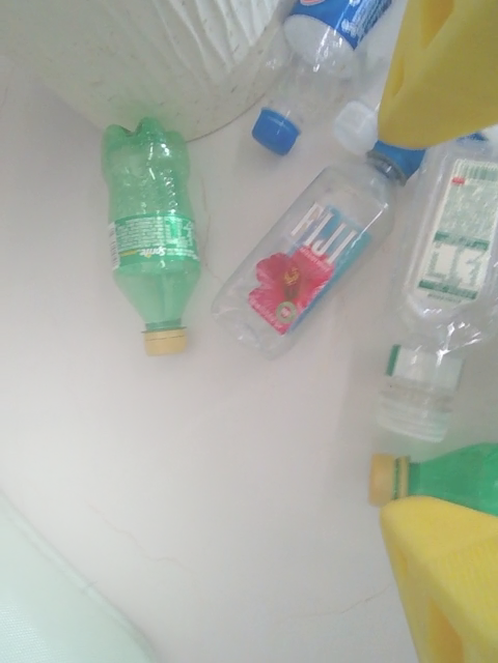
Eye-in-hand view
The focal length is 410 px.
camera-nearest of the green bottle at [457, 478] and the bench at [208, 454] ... The green bottle
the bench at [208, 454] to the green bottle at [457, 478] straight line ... 16.3 cm
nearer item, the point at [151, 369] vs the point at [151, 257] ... The point at [151, 257]
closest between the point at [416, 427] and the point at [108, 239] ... The point at [416, 427]
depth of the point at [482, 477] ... 20.5 cm
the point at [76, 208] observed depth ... 35.2 cm
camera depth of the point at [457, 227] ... 20.9 cm
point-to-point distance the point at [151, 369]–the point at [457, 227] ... 22.7 cm
